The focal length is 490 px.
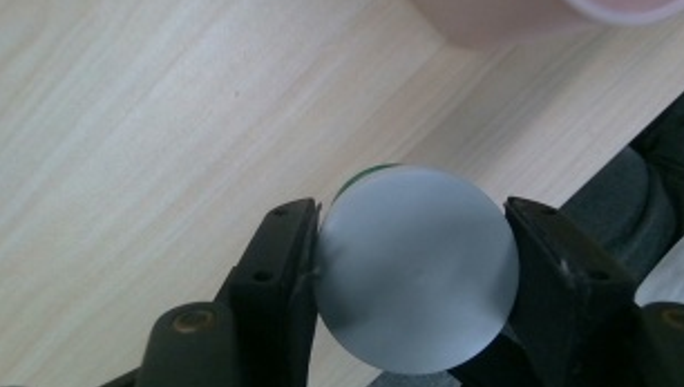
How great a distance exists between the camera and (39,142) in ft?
0.777

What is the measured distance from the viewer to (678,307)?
6.8cm

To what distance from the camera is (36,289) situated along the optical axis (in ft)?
0.827

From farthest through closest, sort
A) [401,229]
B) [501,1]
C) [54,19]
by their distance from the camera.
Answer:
[54,19], [501,1], [401,229]

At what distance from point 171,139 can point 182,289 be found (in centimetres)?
7.9

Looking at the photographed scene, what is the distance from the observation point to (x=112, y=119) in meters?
0.237

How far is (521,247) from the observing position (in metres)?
0.091

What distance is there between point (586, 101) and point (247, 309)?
0.787 feet

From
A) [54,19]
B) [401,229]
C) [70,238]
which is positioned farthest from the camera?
[70,238]

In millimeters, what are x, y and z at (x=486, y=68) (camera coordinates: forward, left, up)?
(246, -74, 64)

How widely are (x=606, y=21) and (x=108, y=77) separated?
21.0cm

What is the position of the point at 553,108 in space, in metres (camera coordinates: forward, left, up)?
(0.253, -0.112, 0.045)

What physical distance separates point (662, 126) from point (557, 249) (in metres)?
0.360

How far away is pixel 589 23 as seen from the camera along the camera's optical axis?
0.392 ft

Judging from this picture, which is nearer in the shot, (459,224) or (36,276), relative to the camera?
(459,224)

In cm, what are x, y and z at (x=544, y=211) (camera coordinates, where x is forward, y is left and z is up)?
(9.5, -4.0, -0.4)

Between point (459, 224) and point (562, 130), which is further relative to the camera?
point (562, 130)

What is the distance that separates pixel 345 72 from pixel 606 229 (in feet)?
0.750

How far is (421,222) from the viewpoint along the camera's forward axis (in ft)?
0.299

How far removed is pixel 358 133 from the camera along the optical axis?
24.8 cm

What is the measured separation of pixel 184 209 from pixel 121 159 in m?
0.038

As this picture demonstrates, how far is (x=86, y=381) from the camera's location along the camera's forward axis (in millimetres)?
265

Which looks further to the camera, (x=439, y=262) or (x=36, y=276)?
(x=36, y=276)
